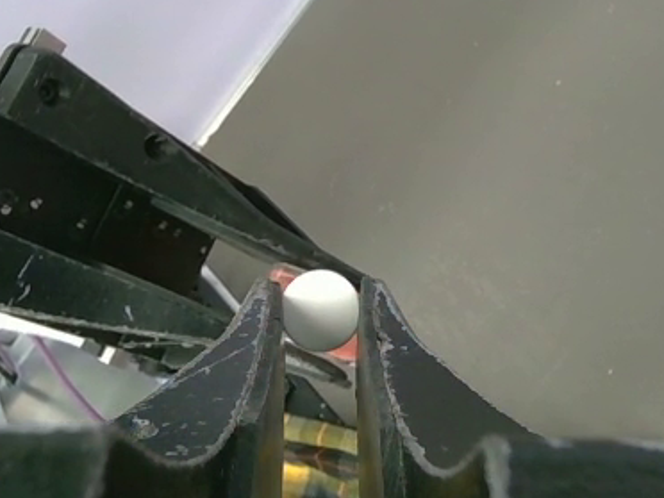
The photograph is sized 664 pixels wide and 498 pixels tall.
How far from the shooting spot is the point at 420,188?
70.0 cm

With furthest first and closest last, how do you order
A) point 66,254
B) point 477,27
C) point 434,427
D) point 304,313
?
1. point 477,27
2. point 66,254
3. point 304,313
4. point 434,427

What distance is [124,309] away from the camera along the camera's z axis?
199 millimetres

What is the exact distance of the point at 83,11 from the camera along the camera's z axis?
0.78 metres

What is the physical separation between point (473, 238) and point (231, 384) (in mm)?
581

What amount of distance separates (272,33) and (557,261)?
492 millimetres

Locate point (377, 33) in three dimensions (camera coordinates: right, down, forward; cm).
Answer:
(5.3, -24.9, 79.1)

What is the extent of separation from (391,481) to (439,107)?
0.68 m

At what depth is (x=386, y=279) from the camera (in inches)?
27.19

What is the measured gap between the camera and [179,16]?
0.85 m

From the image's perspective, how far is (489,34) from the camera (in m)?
0.71

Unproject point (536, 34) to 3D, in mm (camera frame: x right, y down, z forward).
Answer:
(204, -213, 679)

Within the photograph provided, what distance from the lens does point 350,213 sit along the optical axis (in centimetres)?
73.6

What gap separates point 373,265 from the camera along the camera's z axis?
70.3cm

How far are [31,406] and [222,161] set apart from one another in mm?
397

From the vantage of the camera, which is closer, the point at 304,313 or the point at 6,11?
the point at 304,313

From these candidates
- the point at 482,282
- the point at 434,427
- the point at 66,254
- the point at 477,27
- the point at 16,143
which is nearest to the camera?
the point at 434,427

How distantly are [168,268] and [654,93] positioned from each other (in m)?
0.51

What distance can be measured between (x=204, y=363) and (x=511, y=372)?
534 millimetres

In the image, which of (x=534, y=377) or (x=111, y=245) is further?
(x=534, y=377)

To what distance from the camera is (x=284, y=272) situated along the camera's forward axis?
20.3cm

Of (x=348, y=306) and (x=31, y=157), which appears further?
(x=31, y=157)

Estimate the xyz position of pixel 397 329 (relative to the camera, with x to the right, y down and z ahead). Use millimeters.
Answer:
(10, 13, 112)
